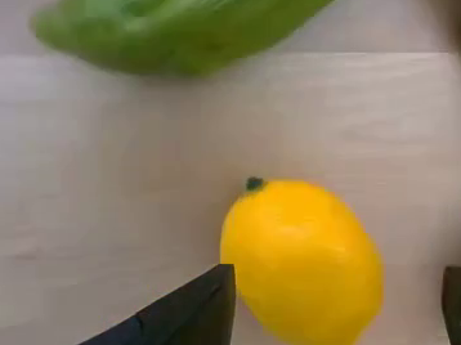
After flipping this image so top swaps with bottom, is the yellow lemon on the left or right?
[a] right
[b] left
[a] right
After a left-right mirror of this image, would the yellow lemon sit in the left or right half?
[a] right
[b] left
[b] left
